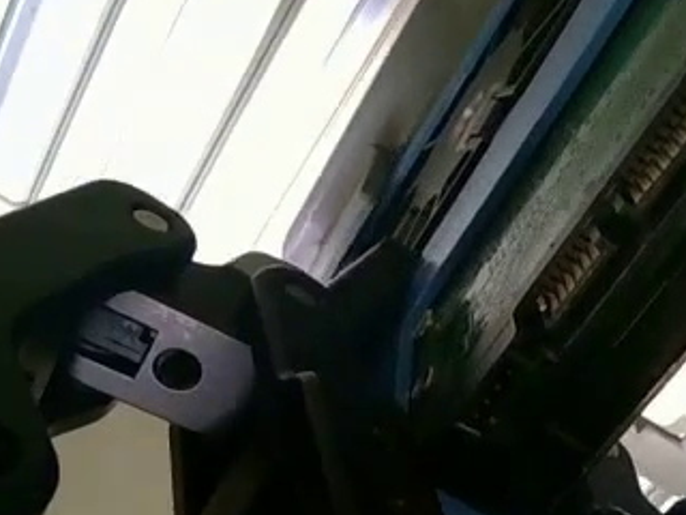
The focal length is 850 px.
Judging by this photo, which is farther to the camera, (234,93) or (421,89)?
(234,93)

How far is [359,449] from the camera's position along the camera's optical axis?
0.089 metres

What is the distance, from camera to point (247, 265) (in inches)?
5.05

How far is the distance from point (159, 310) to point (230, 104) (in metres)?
0.156

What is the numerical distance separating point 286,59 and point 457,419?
159 mm

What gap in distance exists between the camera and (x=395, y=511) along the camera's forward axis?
82 millimetres

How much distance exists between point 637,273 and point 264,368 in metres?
0.046

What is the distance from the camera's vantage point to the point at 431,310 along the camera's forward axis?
129 mm

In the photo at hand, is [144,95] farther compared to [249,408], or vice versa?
[144,95]

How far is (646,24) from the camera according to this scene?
108mm

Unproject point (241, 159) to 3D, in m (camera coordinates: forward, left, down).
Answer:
(0.259, 0.030, -0.028)

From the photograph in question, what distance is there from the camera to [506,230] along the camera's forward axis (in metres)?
0.119

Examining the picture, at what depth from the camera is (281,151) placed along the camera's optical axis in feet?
0.838

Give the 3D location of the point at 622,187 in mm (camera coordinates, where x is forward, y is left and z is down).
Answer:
(100, -33, -8)

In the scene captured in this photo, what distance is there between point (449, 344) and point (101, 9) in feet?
0.571

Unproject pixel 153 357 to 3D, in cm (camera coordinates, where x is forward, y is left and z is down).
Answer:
(10.5, 2.3, 1.2)

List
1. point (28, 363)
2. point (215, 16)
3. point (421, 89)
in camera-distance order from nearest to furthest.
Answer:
point (28, 363)
point (421, 89)
point (215, 16)

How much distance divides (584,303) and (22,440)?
6.4cm

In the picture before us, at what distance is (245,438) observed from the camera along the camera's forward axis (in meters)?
0.103

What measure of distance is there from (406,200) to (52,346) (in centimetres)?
9.6

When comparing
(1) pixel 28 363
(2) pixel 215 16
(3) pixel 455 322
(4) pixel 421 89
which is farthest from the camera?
(2) pixel 215 16

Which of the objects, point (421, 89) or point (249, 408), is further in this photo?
point (421, 89)

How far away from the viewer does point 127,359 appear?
4.11 inches
